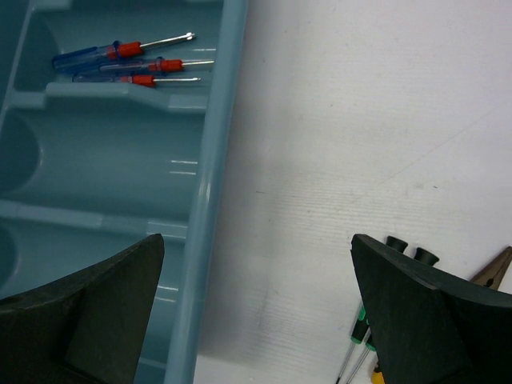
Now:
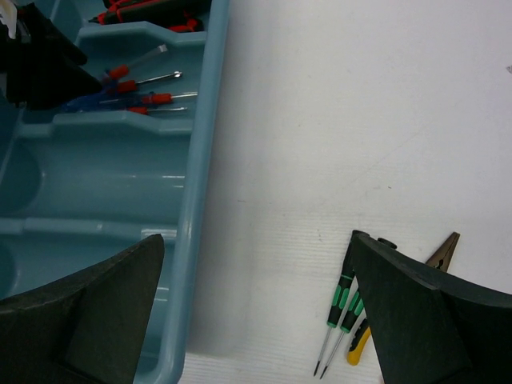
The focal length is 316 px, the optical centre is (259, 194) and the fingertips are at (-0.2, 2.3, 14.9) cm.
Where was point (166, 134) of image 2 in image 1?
[176, 112]
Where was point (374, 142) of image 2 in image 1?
[421, 131]
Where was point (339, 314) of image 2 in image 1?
[365, 329]
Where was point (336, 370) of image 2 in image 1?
out of view
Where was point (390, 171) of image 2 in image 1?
[438, 168]
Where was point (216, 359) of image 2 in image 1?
[228, 365]
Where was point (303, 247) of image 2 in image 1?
[329, 250]
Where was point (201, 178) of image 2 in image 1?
[216, 166]
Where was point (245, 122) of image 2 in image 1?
[267, 98]
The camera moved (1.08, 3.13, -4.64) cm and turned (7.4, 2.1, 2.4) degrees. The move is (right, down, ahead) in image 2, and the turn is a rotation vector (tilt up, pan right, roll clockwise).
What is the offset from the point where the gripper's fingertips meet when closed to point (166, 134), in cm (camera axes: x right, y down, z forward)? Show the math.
In image 1: (176, 112)
Lens distortion: small
Corrected for the turn = (176, 112) rotated by (-7.4, -2.1, -2.4) degrees = (163, 157)
Disparity in y = 157 − 134 = 23 px
Pixels from centre = 157 − 194 = -37 px
Depth = (focal length × move down − pixels from centre × move ahead) ÷ disparity = (316 × 3.13 − (-37) × (-4.64)) ÷ 23 = (989.08 − 171.68) ÷ 23 = 817.4 ÷ 23 = 35.5 cm
Right of the camera = (x − centre x) × depth ÷ focal length = (166 − 259) × 35.5 ÷ 316 = -10.4 cm
Down from the camera = (y − centre y) × depth ÷ focal length = (134 − 194) × 35.5 ÷ 316 = -6.7 cm
Offset = (right, down, depth) − fingertips = (-10.4, -6.7, 35.5) − (-0.2, 2.3, 14.9) = (-10.2, -9.0, 20.6) cm
Is that point where the fingertips would close? no
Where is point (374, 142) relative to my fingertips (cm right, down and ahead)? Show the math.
In image 1: (421, 131)
Lens distortion: small
Corrected for the turn = (421, 131) rotated by (-7.4, -2.1, -2.4) degrees = (402, 167)
Disparity in x = 402 − 374 = 28 px
Pixels from centre = 402 − 259 = 143 px
Depth = (focal length × move right − pixels from centre × move ahead) ÷ disparity = (316 × 1.08 − 143 × (-4.64)) ÷ 28 = (341.28 − (-663.52)) ÷ 28 = 1004.8 ÷ 28 = 35.9 cm
Right of the camera = (x − centre x) × depth ÷ focal length = (374 − 259) × 35.9 ÷ 316 = 13.1 cm
Down from the camera = (y − centre y) × depth ÷ focal length = (142 − 194) × 35.9 ÷ 316 = -5.9 cm
Offset = (right, down, depth) − fingertips = (13.1, -5.9, 35.9) − (-0.2, 2.3, 14.9) = (13.3, -8.2, 21.0) cm
Is that point where the fingertips would close? no
